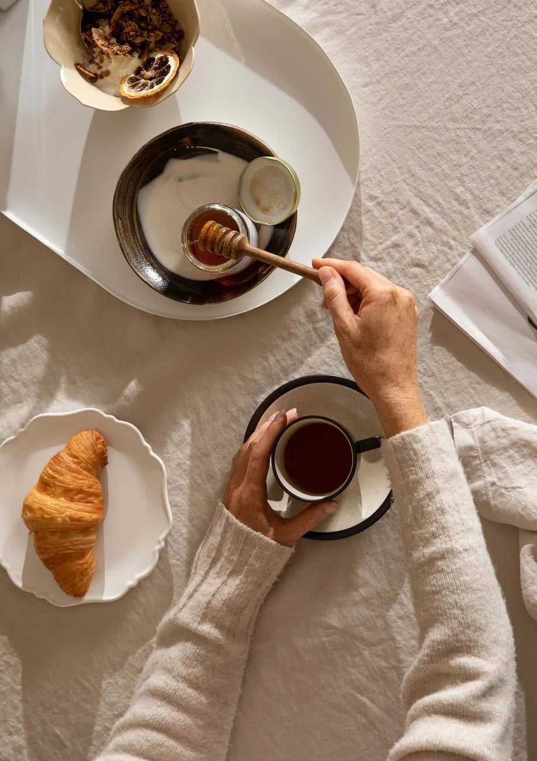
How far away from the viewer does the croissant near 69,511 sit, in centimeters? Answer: 76.2 cm.
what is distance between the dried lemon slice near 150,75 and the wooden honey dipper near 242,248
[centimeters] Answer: 17.6 cm.
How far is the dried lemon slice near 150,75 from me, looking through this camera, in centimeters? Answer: 73.7 cm.
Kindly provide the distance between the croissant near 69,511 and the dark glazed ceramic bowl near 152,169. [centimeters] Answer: 32.1 cm.
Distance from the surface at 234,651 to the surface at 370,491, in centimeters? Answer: 19.3 cm.
